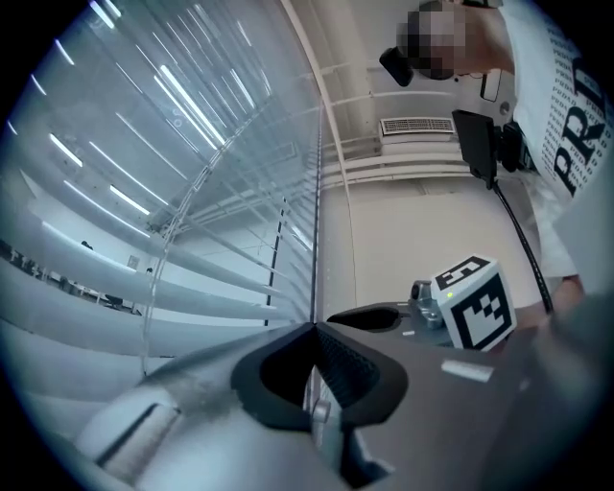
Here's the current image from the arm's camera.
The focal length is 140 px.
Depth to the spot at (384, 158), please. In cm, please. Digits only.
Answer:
125.7
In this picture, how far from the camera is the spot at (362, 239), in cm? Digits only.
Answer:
153.0
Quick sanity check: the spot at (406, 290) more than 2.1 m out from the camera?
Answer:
no
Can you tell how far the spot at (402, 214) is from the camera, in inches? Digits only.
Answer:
59.5
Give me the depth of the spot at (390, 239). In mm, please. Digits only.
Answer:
1443
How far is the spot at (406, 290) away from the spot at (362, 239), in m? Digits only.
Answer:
0.692
